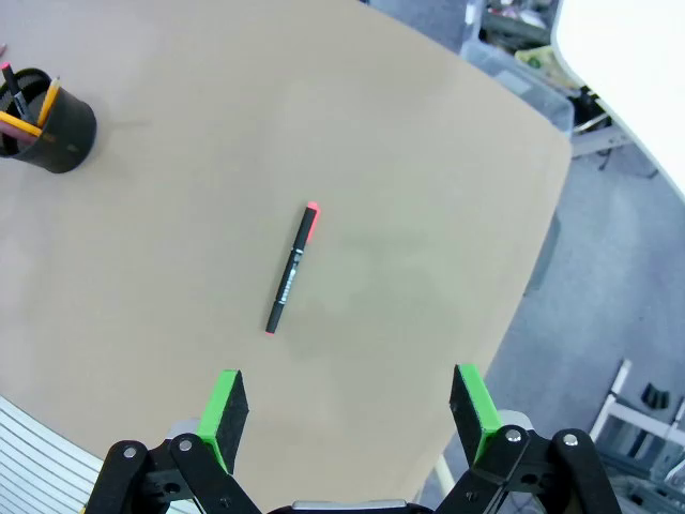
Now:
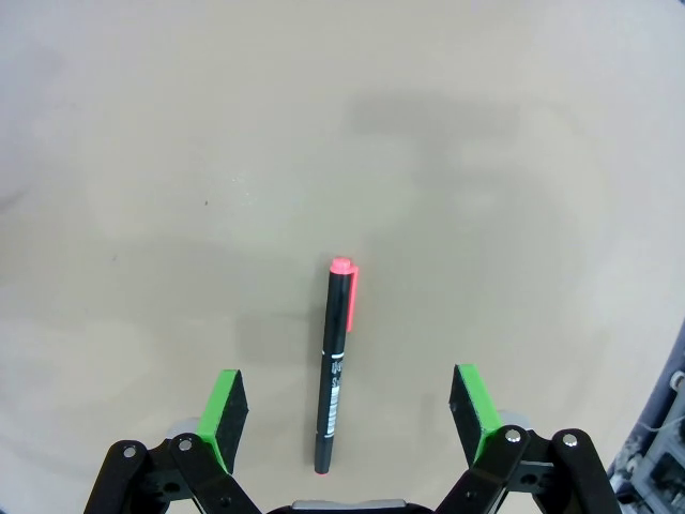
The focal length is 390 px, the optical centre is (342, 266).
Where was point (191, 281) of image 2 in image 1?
[234, 196]
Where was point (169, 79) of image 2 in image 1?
[256, 98]
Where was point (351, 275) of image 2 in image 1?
[314, 211]
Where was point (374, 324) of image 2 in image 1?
[321, 242]
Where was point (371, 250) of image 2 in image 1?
[328, 203]
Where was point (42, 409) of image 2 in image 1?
[84, 262]
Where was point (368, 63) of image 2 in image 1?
[347, 120]
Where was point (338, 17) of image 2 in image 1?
[340, 96]
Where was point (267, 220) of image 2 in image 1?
[283, 176]
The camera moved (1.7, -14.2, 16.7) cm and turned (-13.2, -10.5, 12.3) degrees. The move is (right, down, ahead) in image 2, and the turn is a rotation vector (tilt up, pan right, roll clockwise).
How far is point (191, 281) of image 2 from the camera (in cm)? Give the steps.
Same point in image 1: (234, 196)
Lens distortion: too large to triangulate
Depth ≈ 18.8 cm
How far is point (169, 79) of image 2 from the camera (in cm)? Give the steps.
Same point in image 1: (256, 98)
Lens distortion: too large to triangulate
Depth ≈ 16.1 cm
